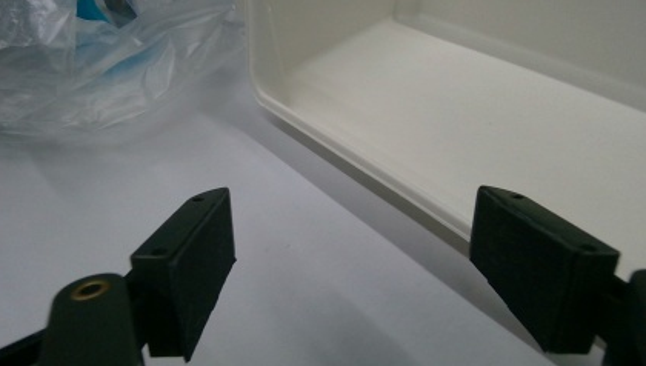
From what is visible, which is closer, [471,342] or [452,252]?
[471,342]

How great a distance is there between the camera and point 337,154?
19.9cm

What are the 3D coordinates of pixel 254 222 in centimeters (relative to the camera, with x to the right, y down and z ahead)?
(-3.5, 2.0, 16.9)

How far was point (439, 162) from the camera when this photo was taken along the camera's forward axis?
0.19 m

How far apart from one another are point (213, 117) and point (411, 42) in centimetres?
17.6

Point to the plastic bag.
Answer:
[105, 68]

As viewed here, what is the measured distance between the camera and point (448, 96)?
0.765 feet

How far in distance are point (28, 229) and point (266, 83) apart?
0.15m

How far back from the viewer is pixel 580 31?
231mm

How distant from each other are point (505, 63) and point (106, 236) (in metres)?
0.29

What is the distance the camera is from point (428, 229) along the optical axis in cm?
16.5

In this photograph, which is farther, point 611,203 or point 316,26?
point 316,26

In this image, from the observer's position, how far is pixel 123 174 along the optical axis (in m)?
0.19

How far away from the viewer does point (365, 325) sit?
5.39 inches

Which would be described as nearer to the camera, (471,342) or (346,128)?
(471,342)

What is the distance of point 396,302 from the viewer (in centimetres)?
14.3

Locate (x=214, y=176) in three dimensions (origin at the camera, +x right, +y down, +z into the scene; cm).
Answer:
(-6.1, -0.4, 18.8)

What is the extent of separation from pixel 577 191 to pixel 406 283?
0.369ft
